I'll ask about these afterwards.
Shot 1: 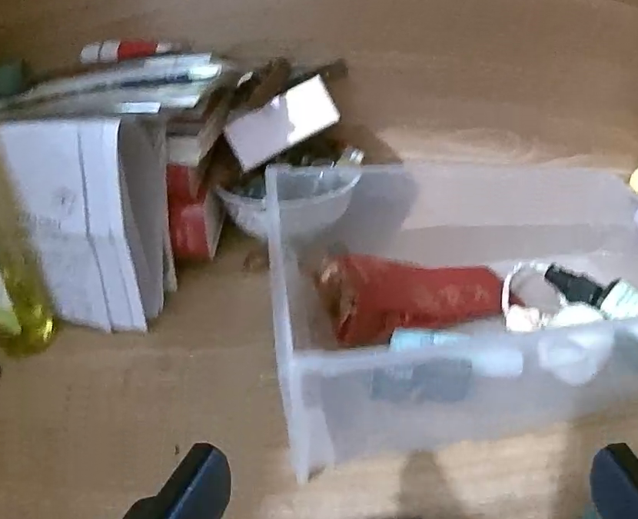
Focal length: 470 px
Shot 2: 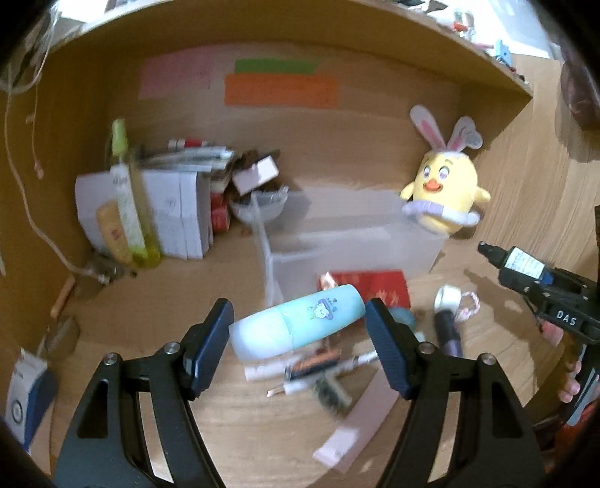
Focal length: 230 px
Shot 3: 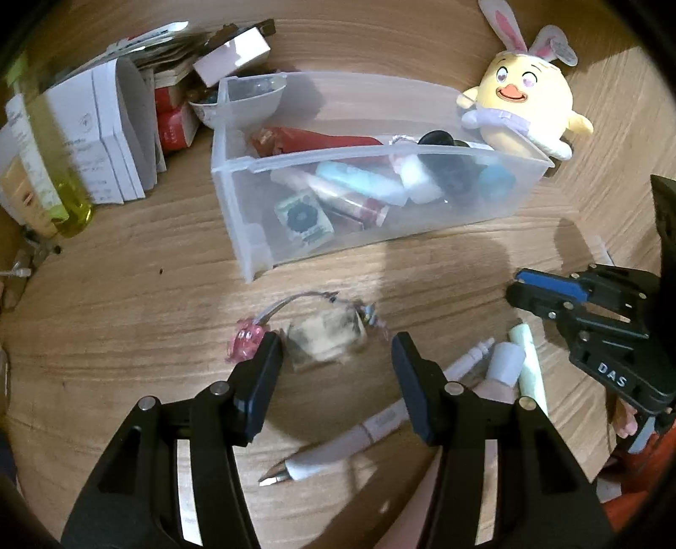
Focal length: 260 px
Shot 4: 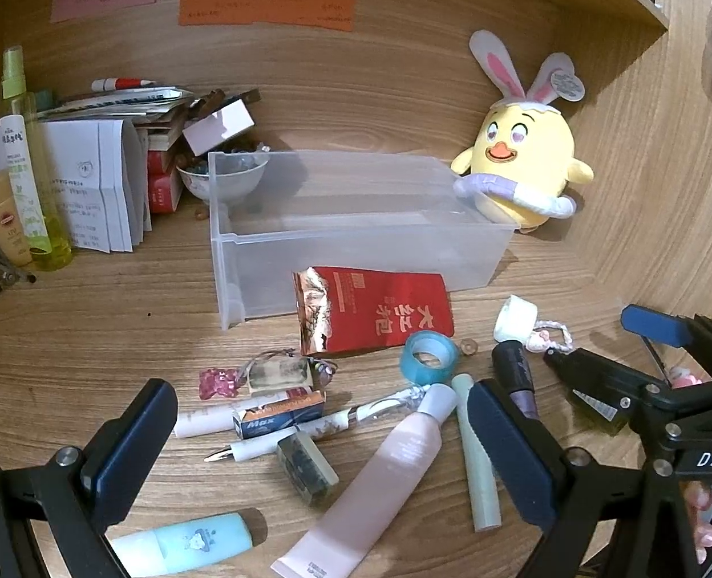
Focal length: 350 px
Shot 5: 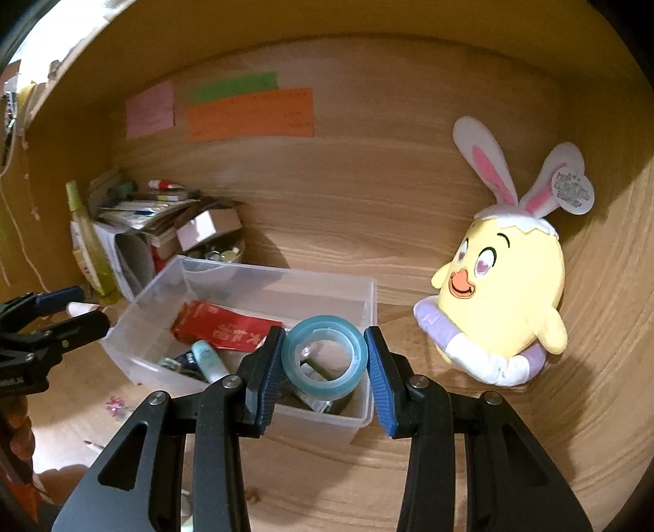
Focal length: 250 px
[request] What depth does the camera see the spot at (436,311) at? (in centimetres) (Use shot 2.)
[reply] 25.3
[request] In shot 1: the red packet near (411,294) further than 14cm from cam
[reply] yes
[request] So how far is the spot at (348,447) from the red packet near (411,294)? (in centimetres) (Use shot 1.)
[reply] 11.2
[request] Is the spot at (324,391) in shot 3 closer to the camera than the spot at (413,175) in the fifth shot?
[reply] yes
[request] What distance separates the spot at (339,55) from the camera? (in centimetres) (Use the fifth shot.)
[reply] 21.4
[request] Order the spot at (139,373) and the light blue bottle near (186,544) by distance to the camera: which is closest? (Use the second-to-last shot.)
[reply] light blue bottle near (186,544)
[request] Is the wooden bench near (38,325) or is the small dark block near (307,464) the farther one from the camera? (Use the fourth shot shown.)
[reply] wooden bench
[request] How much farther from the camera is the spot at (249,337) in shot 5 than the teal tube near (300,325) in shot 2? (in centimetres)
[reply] 17.8
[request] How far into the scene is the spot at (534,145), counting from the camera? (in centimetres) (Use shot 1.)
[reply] 39.0
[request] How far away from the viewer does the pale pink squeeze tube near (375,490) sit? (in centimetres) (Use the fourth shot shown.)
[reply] 16.0
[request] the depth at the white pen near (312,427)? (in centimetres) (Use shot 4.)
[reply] 18.4
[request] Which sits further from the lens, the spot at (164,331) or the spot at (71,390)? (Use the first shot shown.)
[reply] spot at (164,331)
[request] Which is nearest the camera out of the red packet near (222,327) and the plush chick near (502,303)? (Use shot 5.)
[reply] plush chick
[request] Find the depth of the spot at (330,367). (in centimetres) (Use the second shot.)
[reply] 18.9
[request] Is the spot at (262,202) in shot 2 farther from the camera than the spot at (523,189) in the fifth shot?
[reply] yes
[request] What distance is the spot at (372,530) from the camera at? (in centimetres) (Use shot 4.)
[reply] 14.3
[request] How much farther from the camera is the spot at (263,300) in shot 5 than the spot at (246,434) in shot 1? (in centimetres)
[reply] 9.1
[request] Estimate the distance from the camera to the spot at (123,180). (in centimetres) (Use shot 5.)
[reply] 39.2
